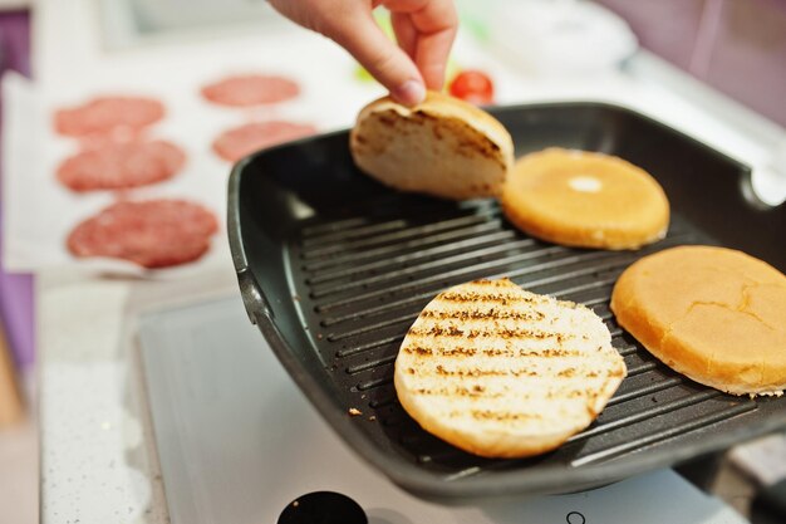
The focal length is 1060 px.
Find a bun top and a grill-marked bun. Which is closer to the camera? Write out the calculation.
Bun top: pixel (448, 111), depth ≈ 58.4 cm
Grill-marked bun: pixel (505, 370), depth ≈ 47.9 cm
Comparison: 47.9 < 58.4
Closer to the camera: grill-marked bun
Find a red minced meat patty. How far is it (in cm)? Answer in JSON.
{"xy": [146, 233], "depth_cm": 69.9}
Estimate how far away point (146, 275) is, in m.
0.663
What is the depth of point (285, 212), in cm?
63.0
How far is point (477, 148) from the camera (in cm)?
60.1
